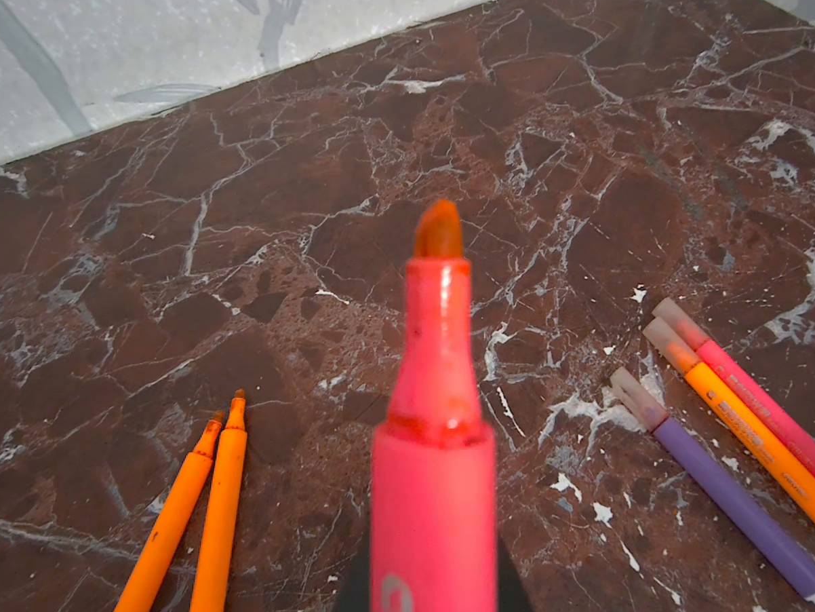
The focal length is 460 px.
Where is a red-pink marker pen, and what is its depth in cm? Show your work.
Position in the image: (433, 499)
Edge pixels: (374, 439), (494, 439)
Span in pixels = 494 − 374 = 120 px
Physical span ≈ 1.4 cm
Depth = focal length × physical span / span in pixels = 460 × 1.4 / 120 = 5.4 cm
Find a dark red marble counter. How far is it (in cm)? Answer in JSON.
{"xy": [703, 146], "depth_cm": 41.1}
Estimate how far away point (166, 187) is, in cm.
40.4
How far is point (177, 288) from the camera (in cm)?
34.5
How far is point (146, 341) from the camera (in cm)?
32.0
